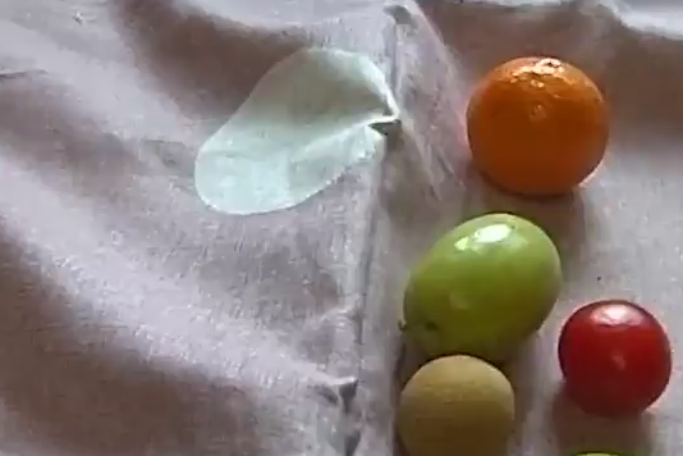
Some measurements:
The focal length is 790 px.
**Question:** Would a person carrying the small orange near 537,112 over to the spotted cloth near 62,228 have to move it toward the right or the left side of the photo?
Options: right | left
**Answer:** left

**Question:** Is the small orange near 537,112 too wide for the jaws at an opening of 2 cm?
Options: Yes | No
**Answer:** Yes

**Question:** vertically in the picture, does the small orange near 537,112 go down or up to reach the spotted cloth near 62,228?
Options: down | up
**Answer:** down

